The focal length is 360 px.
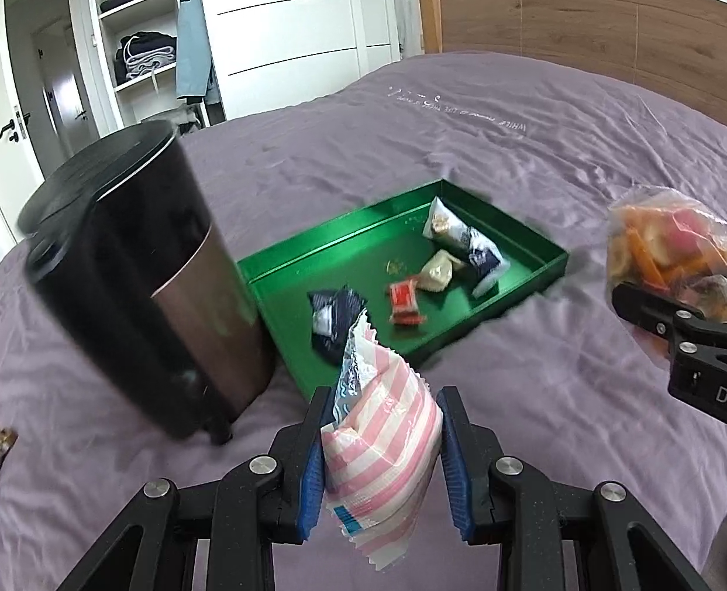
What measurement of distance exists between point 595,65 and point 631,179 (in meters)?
0.64

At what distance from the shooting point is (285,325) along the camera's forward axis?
0.32m

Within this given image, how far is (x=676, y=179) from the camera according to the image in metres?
0.36

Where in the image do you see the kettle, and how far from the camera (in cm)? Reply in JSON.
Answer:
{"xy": [148, 291], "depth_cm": 17.2}

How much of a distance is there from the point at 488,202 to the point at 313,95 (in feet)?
4.24

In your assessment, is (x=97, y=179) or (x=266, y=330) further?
(x=266, y=330)

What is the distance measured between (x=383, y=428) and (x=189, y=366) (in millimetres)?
168

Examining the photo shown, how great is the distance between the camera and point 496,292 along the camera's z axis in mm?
311

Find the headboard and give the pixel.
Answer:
[616, 33]

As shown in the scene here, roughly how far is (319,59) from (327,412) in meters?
1.58

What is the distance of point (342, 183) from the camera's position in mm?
483

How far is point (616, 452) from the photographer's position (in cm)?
17.3

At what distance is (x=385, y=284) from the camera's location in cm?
34.3

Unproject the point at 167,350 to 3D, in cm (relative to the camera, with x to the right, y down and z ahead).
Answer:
(-11.7, 3.1, 19.0)

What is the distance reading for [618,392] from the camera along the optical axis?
0.670ft

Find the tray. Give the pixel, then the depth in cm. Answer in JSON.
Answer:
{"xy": [288, 267], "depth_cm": 38.0}

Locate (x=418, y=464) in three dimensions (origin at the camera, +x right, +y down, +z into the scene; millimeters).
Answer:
(14, 43, 84)

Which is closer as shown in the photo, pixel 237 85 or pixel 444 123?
pixel 444 123

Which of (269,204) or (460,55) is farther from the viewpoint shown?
(460,55)

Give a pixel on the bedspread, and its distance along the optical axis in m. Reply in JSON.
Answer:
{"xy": [557, 144], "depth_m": 0.488}

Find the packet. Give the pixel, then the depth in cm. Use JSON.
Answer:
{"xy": [382, 437], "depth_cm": 8.3}

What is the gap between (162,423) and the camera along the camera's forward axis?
212mm
